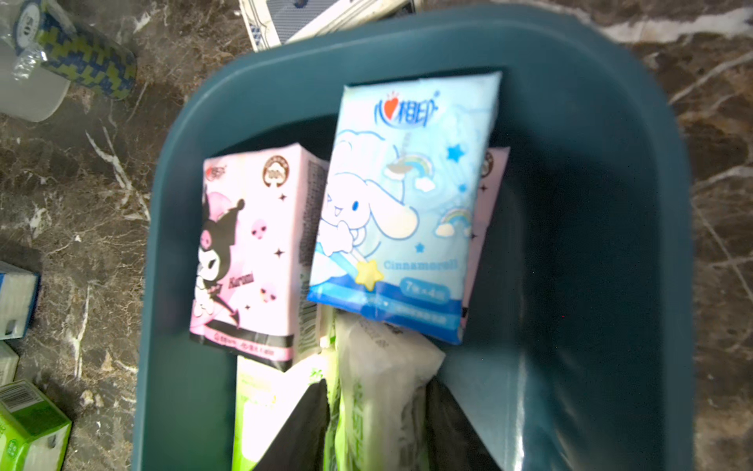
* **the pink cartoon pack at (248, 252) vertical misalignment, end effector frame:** up: 4 centimetres
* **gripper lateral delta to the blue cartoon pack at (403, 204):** right: 1 centimetre
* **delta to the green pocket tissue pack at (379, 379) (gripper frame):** right: 0 centimetres, up: 2 centimetres, back: 1 centimetre
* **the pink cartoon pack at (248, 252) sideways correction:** left: 5 centimetres
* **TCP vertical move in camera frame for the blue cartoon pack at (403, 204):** up
